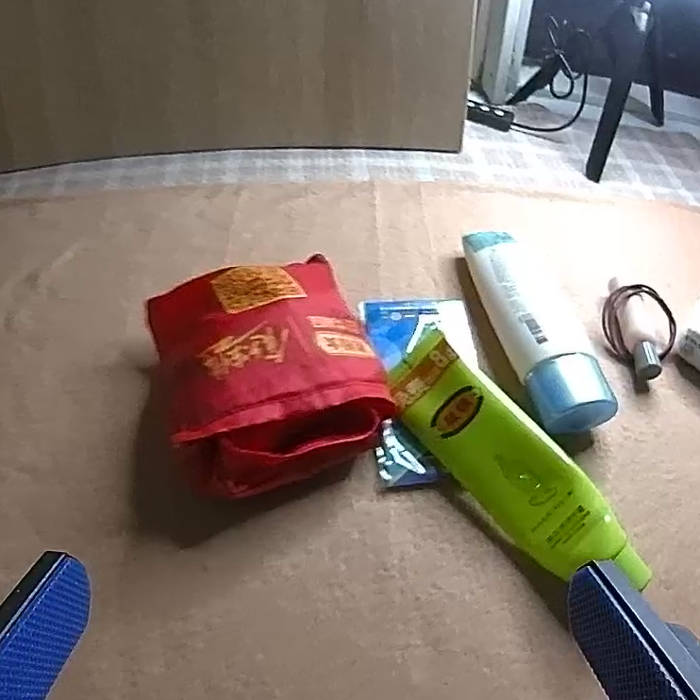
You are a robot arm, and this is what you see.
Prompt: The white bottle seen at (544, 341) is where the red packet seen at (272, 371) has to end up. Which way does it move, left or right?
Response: right

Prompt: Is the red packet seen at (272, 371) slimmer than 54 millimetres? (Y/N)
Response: N.

